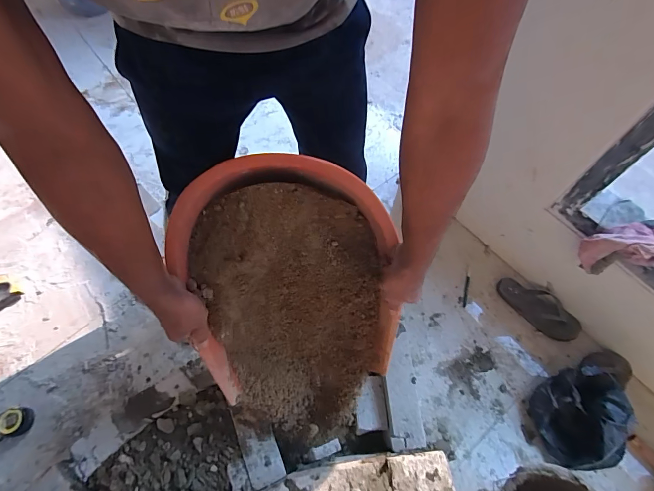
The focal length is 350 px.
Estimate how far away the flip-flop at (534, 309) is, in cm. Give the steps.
Endpoints: (505, 277), (575, 338)
Actual size ≈ 29.7 cm
Size in the image = √((575 - 505)² + (338 - 277)²) = 93 px
Distance = focal length · actual size / size in the image = 350 · 29.7 / 93 = 111.8 cm
